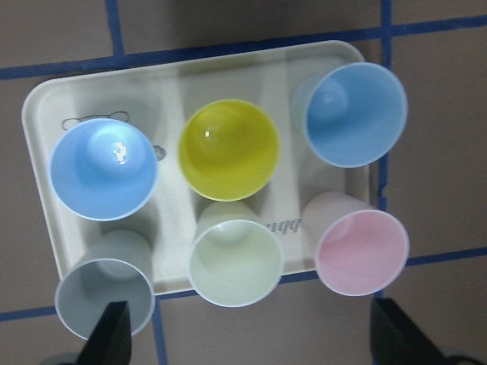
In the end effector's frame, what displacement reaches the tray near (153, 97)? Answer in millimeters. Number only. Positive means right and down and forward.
[-71, -97, 201]
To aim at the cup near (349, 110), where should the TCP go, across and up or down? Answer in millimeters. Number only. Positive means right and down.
[99, -85]
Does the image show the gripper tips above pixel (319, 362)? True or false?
true
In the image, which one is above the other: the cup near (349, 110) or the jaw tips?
the cup near (349, 110)
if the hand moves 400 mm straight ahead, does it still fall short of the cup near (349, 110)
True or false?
false
